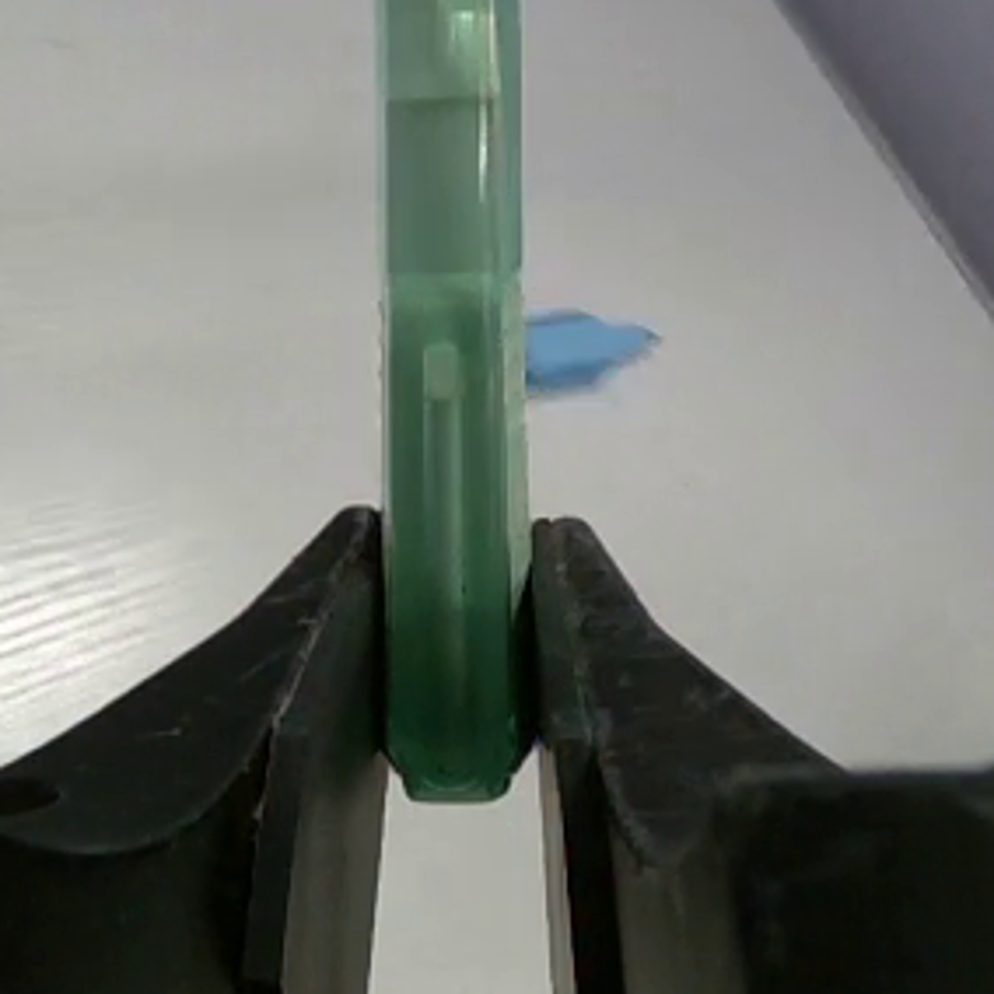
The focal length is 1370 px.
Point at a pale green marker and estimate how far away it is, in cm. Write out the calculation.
Location: (449, 19)
Opposite edges: (385, 329), (522, 328)
Apparent span = sqrt((522 - 385)**2 + (329 - 328)**2) = 137 px
True span ~ 1.2 cm
Distance from the camera = focal length * true span / apparent span = 1370 * 1.2 / 137 = 12.0 cm
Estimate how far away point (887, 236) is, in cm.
71.0
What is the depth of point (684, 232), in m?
0.604
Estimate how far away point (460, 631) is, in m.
0.106
